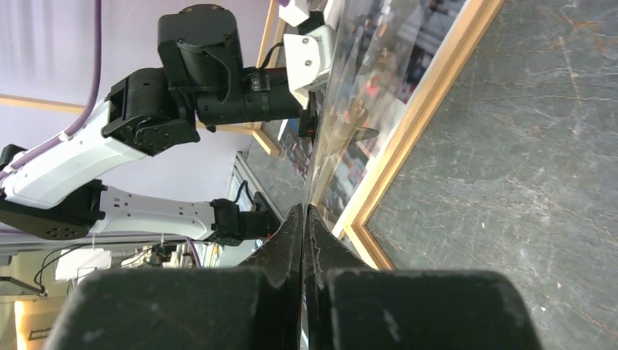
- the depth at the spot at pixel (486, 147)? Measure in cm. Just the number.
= 30.0
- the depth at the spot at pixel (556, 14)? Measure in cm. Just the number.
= 25.6
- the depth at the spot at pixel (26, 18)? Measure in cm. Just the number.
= 60.2
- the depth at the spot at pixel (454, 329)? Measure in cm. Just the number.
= 3.0
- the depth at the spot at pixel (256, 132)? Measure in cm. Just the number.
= 76.9
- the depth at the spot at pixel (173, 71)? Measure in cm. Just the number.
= 28.2
